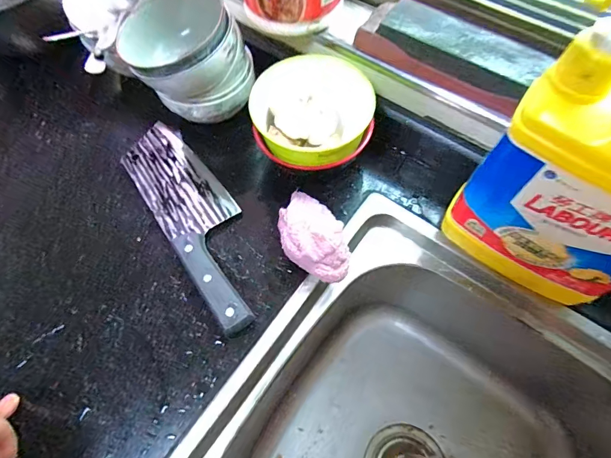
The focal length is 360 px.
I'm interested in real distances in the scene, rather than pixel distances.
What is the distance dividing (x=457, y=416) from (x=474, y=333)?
0.11 m

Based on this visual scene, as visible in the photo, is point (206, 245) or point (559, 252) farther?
point (206, 245)

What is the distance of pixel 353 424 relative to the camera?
0.49 meters

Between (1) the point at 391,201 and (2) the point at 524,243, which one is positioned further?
(1) the point at 391,201

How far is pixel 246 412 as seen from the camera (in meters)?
0.34

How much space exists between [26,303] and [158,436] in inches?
10.48

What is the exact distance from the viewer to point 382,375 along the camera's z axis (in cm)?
51.4

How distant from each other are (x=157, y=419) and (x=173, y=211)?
0.671 ft

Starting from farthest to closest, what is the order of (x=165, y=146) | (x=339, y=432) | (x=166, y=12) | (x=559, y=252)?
(x=339, y=432)
(x=165, y=146)
(x=166, y=12)
(x=559, y=252)

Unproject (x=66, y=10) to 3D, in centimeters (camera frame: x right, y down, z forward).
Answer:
(-27.8, -25.4, 42.9)

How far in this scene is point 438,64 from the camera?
1.131 feet

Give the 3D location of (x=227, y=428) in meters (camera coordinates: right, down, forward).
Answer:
(-0.070, 0.180, 0.327)

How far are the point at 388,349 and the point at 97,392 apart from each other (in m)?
0.36

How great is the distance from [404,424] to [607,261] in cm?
34.6

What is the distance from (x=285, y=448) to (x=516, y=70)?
0.51 m

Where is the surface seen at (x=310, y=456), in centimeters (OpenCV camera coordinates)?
(0.6, 30.3, 48.0)

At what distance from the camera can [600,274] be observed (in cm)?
27.8

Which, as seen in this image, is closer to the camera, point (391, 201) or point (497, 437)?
point (391, 201)

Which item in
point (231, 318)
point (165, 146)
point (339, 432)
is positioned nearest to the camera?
point (231, 318)

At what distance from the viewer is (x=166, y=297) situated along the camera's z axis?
373mm

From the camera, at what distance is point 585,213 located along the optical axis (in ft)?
0.80

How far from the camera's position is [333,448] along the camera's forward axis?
0.48 meters

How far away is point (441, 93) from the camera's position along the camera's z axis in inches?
14.31
